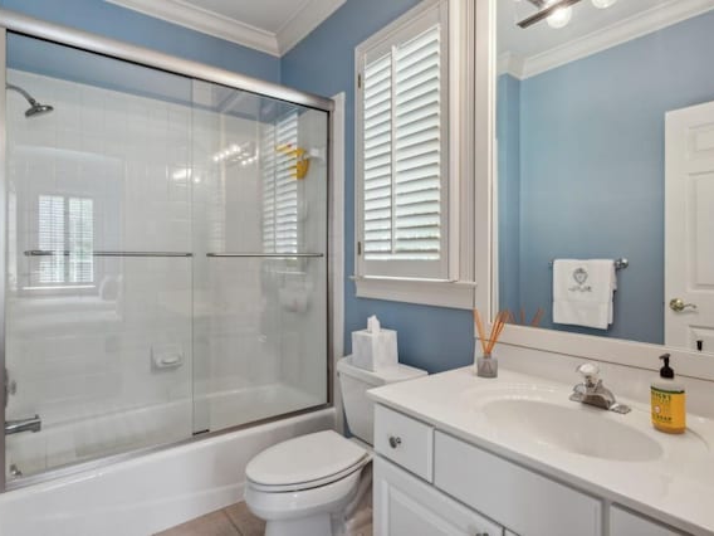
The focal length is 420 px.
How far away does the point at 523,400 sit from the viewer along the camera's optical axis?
1.16 meters

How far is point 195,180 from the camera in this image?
240 cm

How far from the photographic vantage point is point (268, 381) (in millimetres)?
2447

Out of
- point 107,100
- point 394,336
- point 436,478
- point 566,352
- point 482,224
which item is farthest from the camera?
point 107,100

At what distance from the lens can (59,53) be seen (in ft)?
5.80

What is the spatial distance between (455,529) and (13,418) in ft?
5.67

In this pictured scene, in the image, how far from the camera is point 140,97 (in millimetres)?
2241

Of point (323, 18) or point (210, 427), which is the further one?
point (323, 18)

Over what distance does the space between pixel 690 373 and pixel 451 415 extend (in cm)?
60

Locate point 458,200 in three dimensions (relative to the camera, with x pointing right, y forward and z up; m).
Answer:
(0.38, 1.58, 0.26)

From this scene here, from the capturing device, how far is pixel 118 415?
2183 mm

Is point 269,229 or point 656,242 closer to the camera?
point 656,242

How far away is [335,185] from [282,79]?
1.13 m

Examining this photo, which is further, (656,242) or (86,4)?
(86,4)

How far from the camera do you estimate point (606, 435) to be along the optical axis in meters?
1.00

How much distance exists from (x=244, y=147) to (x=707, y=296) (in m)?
2.22

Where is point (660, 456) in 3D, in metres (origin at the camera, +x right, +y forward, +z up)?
(0.62, 0.84, -0.38)

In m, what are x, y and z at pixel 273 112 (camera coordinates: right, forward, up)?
(-0.46, 2.32, 0.85)

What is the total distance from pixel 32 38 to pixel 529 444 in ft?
6.97

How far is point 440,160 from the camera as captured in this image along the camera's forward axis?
64.2 inches

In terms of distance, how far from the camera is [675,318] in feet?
3.45

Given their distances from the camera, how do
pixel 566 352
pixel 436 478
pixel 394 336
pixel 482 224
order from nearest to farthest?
1. pixel 436 478
2. pixel 566 352
3. pixel 482 224
4. pixel 394 336

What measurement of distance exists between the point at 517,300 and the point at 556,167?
1.48 ft
